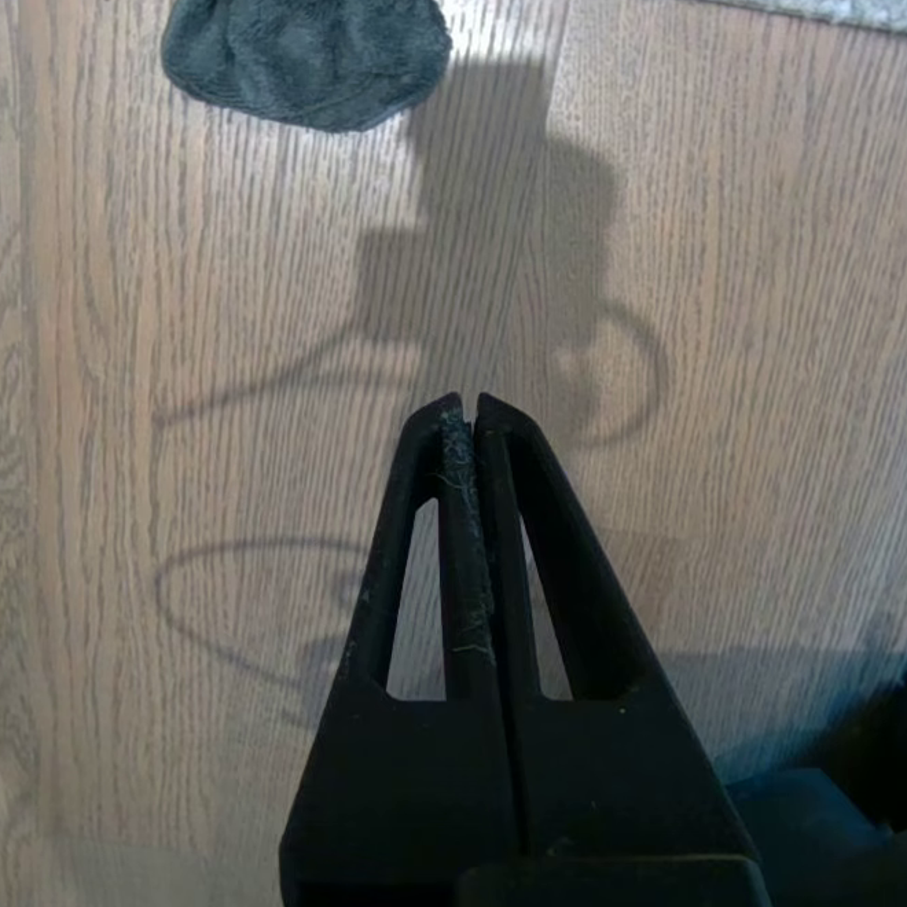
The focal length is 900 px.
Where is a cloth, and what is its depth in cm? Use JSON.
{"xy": [308, 40], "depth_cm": 39.6}
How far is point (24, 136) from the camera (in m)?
0.444
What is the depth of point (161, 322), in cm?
48.1
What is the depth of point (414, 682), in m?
0.562
